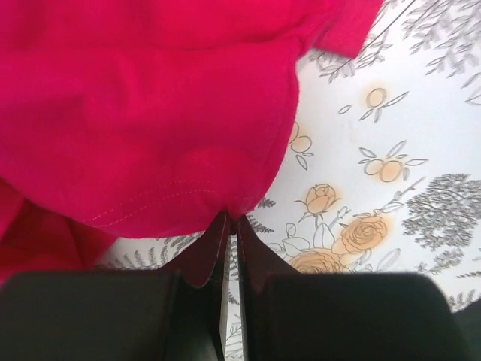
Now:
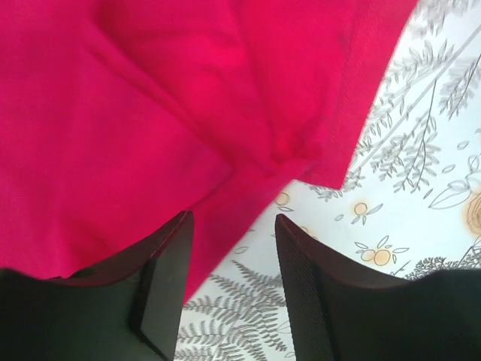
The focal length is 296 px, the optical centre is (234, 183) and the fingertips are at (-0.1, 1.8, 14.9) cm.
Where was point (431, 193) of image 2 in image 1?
[477, 80]
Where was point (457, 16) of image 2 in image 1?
out of view
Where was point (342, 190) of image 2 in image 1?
[355, 65]
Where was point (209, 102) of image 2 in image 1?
out of view
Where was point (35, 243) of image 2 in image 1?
out of view
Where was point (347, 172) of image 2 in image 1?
[368, 35]
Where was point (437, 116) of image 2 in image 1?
out of view
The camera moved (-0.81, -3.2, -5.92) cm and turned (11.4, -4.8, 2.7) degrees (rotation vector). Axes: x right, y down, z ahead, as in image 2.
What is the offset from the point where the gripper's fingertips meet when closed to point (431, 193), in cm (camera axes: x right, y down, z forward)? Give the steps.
Same point in image 1: (477, 80)
Lens distortion: small
Without the rotation = (477, 80) rotated by (-11.4, 4.8, -2.7) degrees = (503, 126)
Disparity in x = 503 - 431 = 72 px
Pixels from centre = 503 - 234 = 269 px
Depth = (focal length * move right - pixels from centre * move ahead) / disparity = (296 * (-0.81) - 269 * (-5.92)) / 72 = (-239.76 - (-1592.48)) / 72 = 1352.72 / 72 = 18.8 cm
Right of the camera ≈ 12.7 cm
Down from the camera ≈ 0.7 cm
Offset = (right, down, depth) - fingertips = (12.7, 0.7, 18.8) - (-0.1, 1.8, 14.9) = (12.8, -1.1, 3.9) cm
Between the fingers? no
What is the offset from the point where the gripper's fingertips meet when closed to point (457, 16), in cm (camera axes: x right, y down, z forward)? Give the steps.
Same point in image 1: out of view, so can't triangulate
Estimated depth ≈ 15.2 cm
Right of the camera ≈ 11.6 cm
Down from the camera ≈ -8.7 cm
Offset = (right, down, depth) - fingertips = (11.6, -8.7, 15.2) - (-0.1, 1.8, 14.9) = (11.7, -10.5, 0.3) cm
Between the fingers? no
